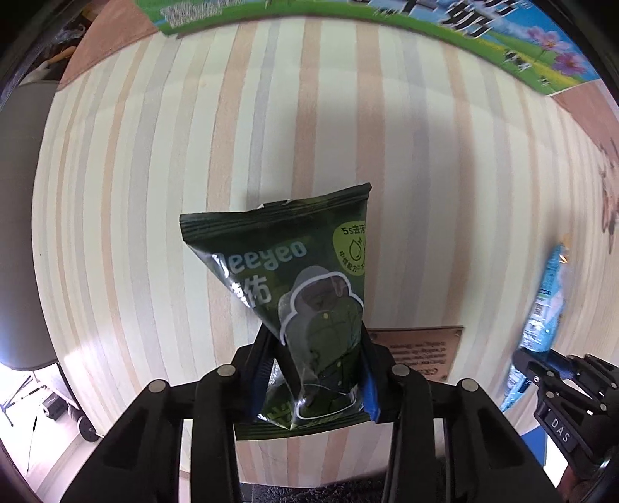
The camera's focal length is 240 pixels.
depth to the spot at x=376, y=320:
5 inches
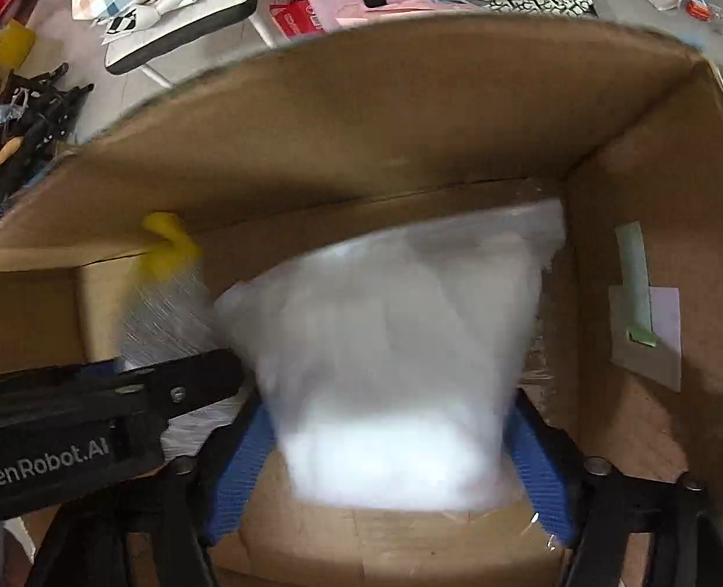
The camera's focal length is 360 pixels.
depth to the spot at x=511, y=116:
3 inches
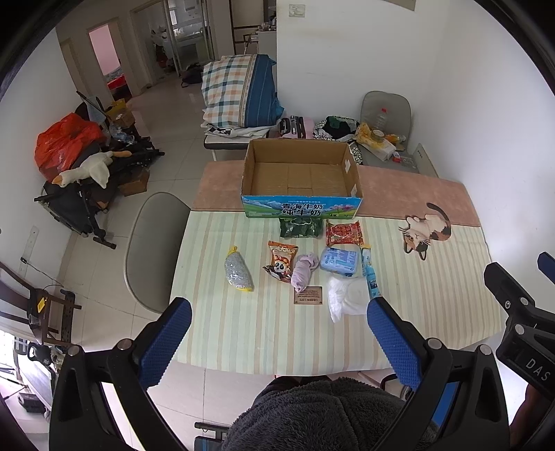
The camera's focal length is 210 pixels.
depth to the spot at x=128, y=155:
57 inches
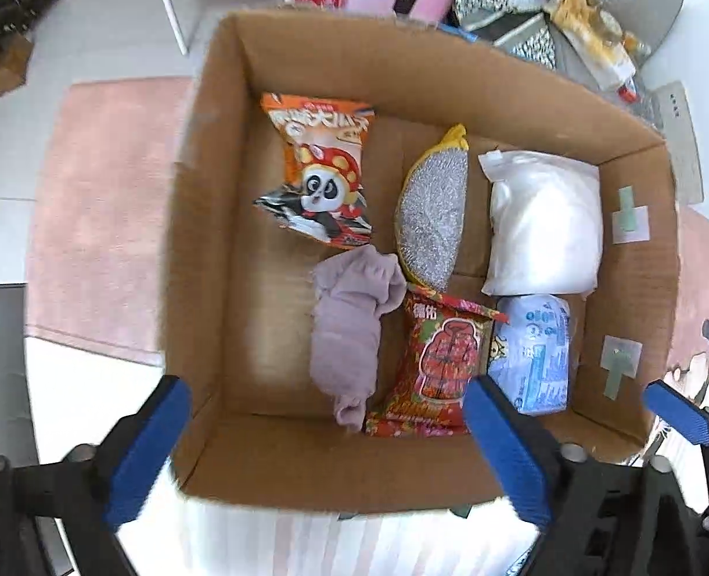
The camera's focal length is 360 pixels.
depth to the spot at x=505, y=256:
9 inches
